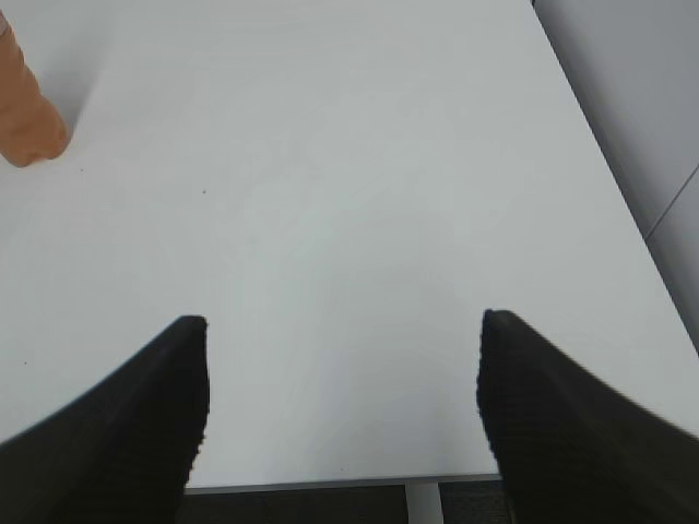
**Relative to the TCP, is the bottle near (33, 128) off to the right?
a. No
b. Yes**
a

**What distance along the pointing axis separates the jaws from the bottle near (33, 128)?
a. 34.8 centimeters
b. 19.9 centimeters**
a

